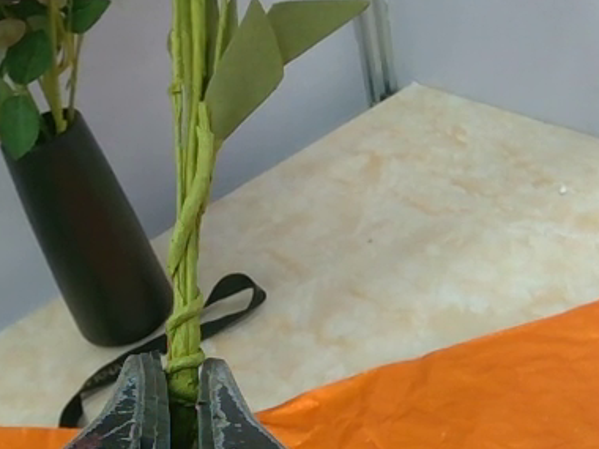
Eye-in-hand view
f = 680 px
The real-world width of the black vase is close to 8.7 centimetres.
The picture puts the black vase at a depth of 56.1 centimetres.
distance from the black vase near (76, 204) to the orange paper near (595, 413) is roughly 41.4 centimetres
